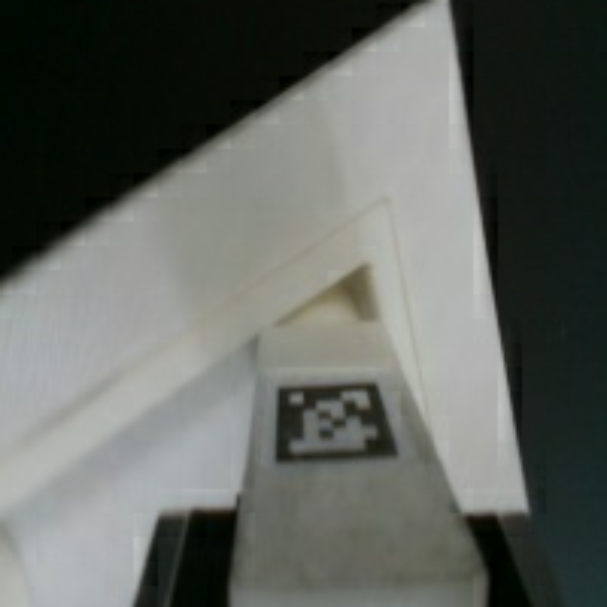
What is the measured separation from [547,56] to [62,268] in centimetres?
13.5

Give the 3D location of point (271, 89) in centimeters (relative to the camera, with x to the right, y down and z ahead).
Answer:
(-0.9, -3.4, 13.6)

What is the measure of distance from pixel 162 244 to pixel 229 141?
0.021 meters

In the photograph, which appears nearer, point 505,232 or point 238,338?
point 238,338

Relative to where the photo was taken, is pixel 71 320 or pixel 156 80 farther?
pixel 156 80

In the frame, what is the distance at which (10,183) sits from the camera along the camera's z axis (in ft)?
0.448

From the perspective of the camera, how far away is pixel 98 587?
0.512 ft

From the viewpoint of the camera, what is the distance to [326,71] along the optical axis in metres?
0.109

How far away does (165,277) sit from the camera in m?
0.114

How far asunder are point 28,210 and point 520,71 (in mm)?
144

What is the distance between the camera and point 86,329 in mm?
115

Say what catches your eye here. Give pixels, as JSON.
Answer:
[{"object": "leg", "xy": [341, 456]}]

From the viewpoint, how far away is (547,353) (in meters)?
0.154

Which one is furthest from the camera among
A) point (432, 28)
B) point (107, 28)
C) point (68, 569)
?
point (68, 569)

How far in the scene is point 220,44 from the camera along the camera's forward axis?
0.134 meters

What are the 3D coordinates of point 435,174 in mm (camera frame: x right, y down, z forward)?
(31, -17, 113)

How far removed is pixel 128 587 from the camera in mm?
157
